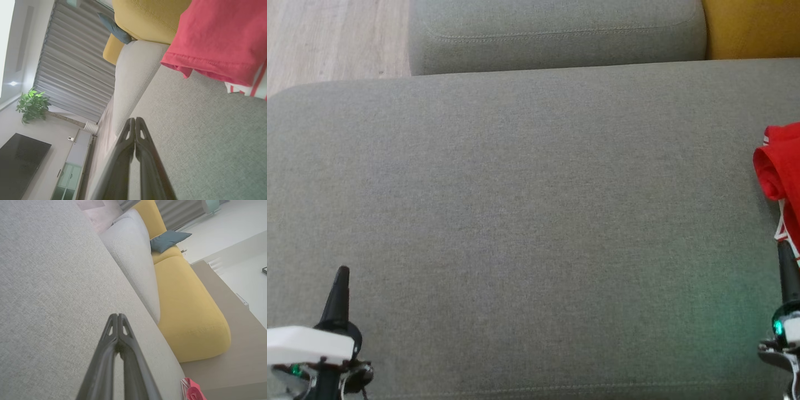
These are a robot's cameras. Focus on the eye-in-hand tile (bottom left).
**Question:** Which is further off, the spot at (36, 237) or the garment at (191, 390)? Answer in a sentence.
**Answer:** Between the spot at (36, 237) and the garment at (191, 390), the object deeper in the scene is the garment at (191, 390).

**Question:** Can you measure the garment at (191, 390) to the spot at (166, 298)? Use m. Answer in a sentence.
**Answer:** The vector from the garment at (191, 390) to the spot at (166, 298) has a length of 0.69 meters.

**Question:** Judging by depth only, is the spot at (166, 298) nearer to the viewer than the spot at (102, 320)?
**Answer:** No

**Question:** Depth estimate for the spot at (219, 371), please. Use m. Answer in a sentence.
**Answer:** The spot at (219, 371) sits 0.85 meters from the camera.

